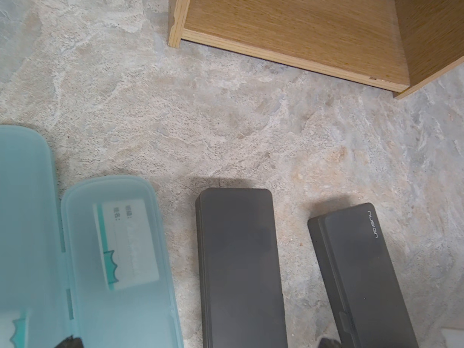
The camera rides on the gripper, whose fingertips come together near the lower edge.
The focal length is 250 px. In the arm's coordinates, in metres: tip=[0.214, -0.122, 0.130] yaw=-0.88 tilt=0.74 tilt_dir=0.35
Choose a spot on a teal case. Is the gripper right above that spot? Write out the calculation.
Teal case: at (49, 270)
Where the gripper would land: (161, 304)
Error right in the image ≈ -0.081 m
Error up in the image ≈ 0.025 m
Image right, in the arm's axes = (cos(yaw), sin(yaw)) = (cos(-0.88), sin(-0.88)) = (0.637, -0.771)
Image up, in the arm's axes = (-sin(yaw), cos(yaw)) = (0.771, 0.637)
Move = error right × image right + error up × image up = -0.081 × (0.637, -0.771) + 0.025 × (0.771, 0.637) = (-0.032, 0.078) m
Goal = tip + move = (0.214, -0.122) + (-0.032, 0.078) = (0.182, -0.044) m
Length of the move = √((-0.032)² + 0.078²) = 0.084 m
Lined up (within 0.02 m)? 0.084 ≥ 0.02, so no
